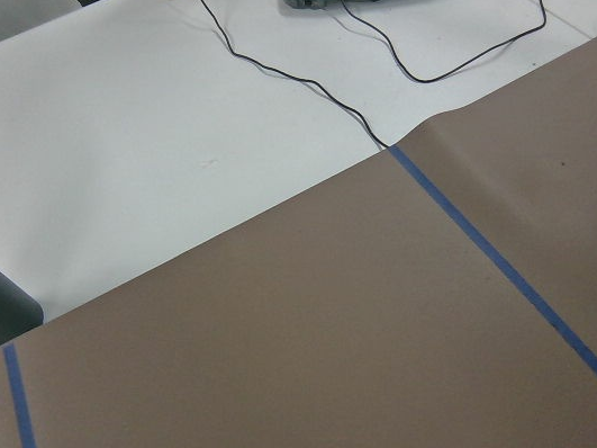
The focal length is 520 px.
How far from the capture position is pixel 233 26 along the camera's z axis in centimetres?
88.1

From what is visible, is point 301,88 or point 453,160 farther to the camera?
point 301,88

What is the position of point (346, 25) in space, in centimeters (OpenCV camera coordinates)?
(7.7, -31.5, 84.1)

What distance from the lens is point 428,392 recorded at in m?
0.390

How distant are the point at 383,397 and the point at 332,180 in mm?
220

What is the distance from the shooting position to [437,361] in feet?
1.320

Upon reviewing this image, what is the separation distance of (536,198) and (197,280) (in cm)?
32.1

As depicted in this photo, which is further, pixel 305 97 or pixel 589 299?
pixel 305 97

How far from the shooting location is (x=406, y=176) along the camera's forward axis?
0.512 meters

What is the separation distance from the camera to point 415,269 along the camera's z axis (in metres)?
0.452

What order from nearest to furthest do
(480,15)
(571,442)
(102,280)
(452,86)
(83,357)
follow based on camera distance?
(571,442) → (83,357) → (102,280) → (452,86) → (480,15)

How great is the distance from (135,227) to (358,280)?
327mm

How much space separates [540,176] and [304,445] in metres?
0.326

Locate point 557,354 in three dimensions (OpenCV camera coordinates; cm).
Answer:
(19.9, 10.0, 39.2)

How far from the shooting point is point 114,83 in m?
0.835

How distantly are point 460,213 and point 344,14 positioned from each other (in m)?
0.510

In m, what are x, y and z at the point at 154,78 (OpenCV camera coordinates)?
(-0.222, -0.225, 0.829)

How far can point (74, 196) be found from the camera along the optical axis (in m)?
0.702

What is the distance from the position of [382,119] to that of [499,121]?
199 millimetres

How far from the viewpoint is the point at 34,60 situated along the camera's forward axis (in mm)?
900

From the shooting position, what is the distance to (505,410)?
37.4 cm

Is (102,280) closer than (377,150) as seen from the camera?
Yes

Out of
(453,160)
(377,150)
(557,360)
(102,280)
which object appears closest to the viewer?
(557,360)
